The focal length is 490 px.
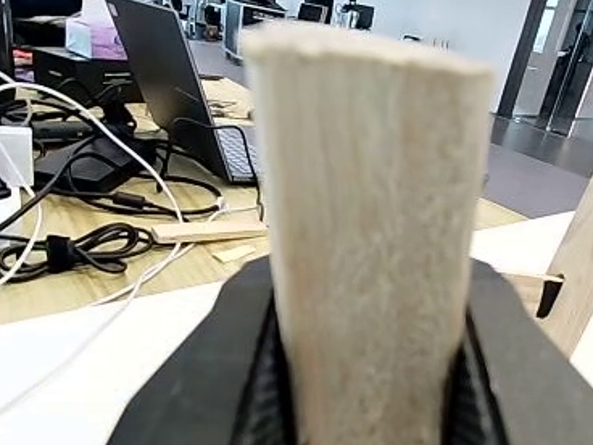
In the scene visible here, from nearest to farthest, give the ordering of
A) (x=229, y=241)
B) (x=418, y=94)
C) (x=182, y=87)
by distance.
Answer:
(x=418, y=94), (x=229, y=241), (x=182, y=87)

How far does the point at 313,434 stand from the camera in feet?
0.231

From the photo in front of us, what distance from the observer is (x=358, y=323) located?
62mm

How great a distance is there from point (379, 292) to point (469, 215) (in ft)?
0.048

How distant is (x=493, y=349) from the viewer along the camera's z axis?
2.37 inches

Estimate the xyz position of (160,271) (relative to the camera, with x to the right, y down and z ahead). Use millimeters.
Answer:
(-137, 51, 524)

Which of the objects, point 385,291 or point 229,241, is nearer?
point 385,291

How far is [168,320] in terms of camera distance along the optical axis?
0.440 metres

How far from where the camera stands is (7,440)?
0.313 meters

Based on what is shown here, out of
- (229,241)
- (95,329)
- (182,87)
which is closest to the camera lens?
(95,329)

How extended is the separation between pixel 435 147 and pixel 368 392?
35 millimetres

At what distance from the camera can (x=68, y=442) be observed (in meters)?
0.315

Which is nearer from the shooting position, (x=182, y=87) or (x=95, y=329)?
(x=95, y=329)

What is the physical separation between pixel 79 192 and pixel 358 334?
64.1cm

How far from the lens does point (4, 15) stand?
3.112ft

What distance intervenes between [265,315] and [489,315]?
3.2 centimetres

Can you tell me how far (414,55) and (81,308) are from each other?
1.485ft

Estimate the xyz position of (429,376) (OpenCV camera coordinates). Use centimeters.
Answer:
(1.8, 2.1, 6.3)

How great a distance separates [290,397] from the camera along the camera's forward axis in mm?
70

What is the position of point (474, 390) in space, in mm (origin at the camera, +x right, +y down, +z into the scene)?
(22, 21, 57)

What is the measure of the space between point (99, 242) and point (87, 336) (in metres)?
0.155

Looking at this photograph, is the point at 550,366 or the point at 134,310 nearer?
the point at 550,366

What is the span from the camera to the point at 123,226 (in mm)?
553
